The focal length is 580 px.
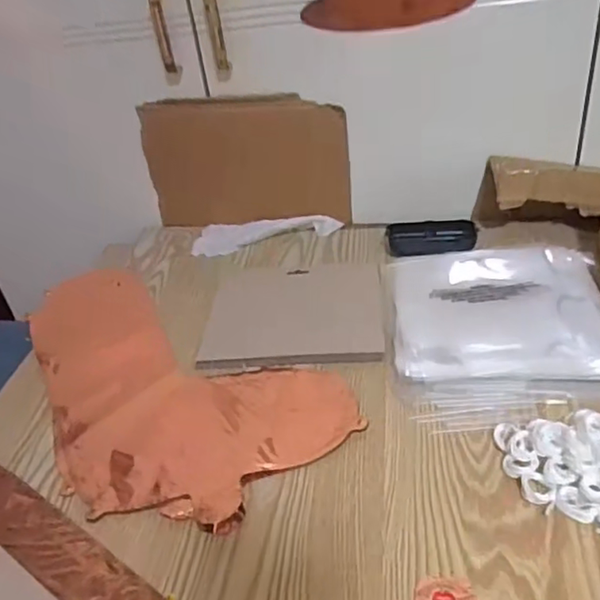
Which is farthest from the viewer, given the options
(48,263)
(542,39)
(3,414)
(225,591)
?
(48,263)

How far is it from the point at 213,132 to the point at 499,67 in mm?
376

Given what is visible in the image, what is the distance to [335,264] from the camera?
0.739 m

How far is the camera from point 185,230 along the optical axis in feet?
2.858

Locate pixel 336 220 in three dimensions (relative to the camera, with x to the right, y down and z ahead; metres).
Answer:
(0.051, -0.112, 0.815)

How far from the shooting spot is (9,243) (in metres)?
1.028

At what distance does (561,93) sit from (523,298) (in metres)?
0.273

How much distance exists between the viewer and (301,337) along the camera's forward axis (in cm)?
62.9

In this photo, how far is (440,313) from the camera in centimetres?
61.8

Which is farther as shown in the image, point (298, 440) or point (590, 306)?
point (590, 306)

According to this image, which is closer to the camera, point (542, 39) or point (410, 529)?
point (410, 529)

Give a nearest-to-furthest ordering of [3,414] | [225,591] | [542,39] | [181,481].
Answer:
[225,591]
[181,481]
[3,414]
[542,39]

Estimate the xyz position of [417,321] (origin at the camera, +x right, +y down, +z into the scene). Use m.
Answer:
(0.123, 0.023, 0.612)

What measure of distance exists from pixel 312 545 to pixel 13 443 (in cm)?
30.8

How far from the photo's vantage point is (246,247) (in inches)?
31.78

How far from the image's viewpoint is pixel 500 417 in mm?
507

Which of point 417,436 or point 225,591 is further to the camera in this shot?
point 417,436

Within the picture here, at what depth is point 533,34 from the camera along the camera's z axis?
694 mm

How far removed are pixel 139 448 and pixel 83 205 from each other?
2.066 ft

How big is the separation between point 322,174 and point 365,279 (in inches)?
7.33

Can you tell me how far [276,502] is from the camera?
1.513ft

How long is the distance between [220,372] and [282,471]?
152 mm

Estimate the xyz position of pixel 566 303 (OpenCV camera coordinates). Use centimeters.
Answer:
(27.8, 0.4, 60.7)
